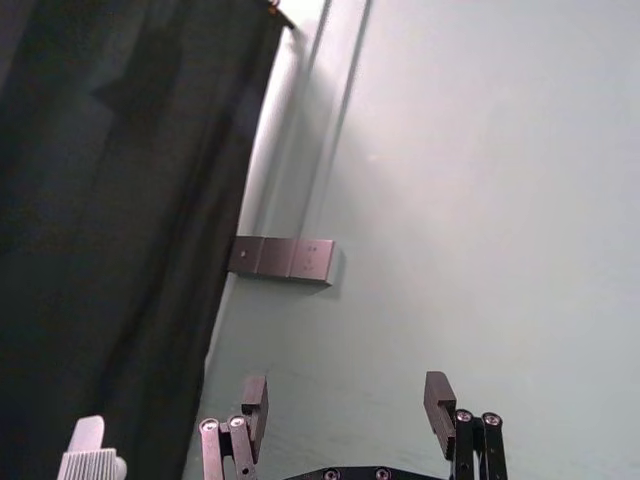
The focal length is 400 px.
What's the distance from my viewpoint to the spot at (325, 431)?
Maybe 28.1 inches.
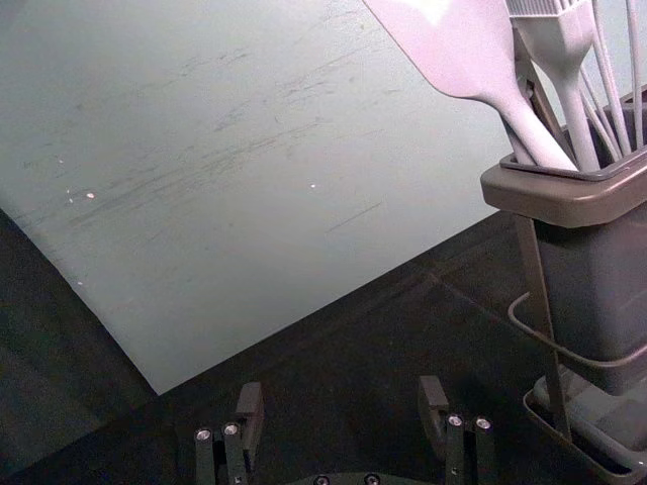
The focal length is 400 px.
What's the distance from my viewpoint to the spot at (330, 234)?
Maybe 29.1 inches.
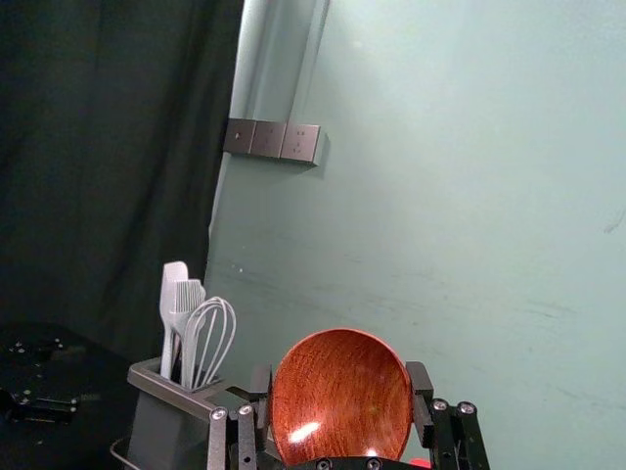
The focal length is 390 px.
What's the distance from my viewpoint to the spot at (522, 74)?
Maybe 29.3 inches.
